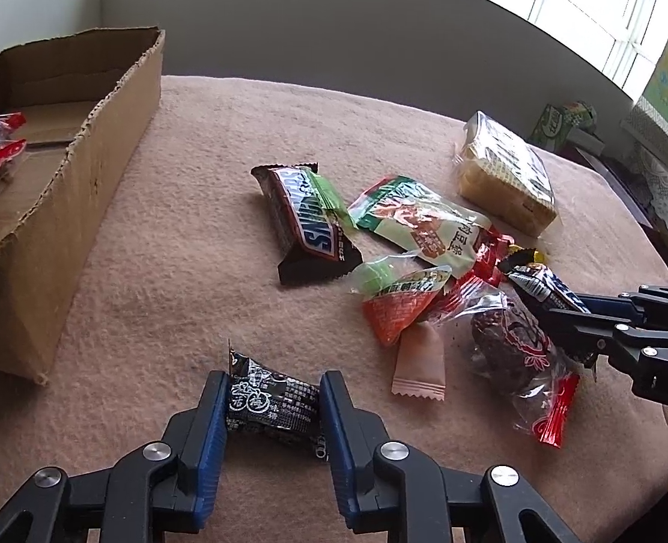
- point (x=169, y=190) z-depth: 0.182 metres
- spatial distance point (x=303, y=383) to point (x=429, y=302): 0.064 metres
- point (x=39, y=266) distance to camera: 0.083 metres
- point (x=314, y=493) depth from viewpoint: 0.104 metres
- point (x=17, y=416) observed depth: 0.084 metres
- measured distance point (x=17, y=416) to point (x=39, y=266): 0.057 metres
